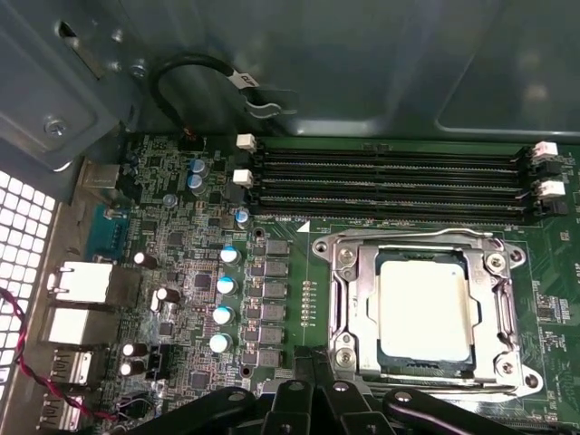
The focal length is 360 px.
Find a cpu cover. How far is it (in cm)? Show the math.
Position in the image: (426, 314)
Opposite edges: (424, 260), (424, 360)
Size in the image = 360 - 260 = 100 px
Actual size: about 4.4 cm
Distance from the camera = focal length * actual size / size in the image = 360 * 4.4 / 100 = 15.8 cm
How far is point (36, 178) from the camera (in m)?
0.144
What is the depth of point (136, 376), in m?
0.166
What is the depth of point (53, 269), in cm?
15.3
